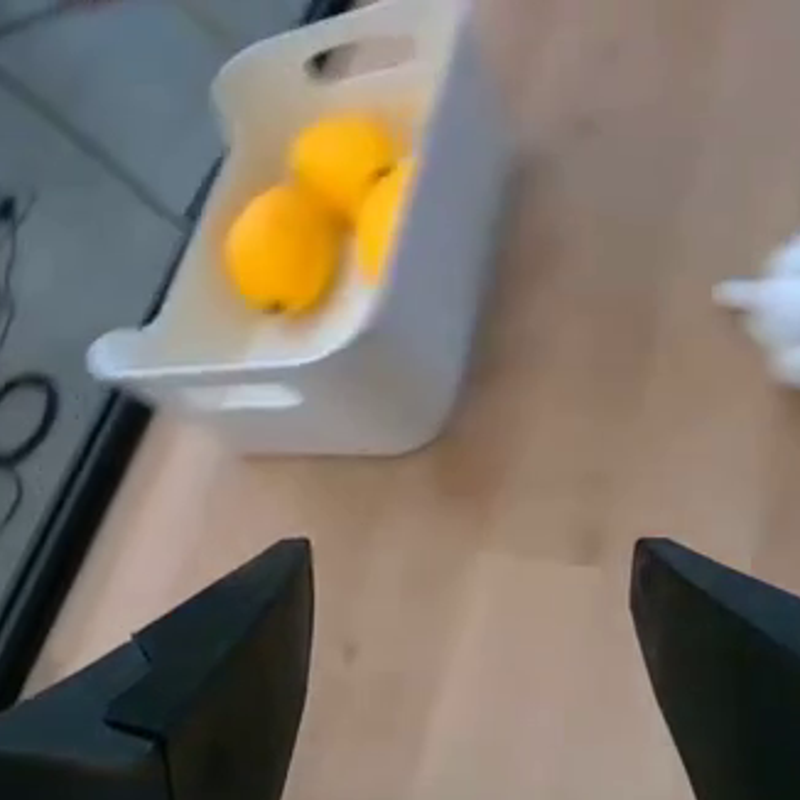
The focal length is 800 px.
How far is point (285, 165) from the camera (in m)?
0.41
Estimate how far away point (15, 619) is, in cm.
37.3
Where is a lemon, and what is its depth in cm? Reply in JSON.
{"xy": [280, 244], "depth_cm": 37.0}
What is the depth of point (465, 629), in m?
0.28
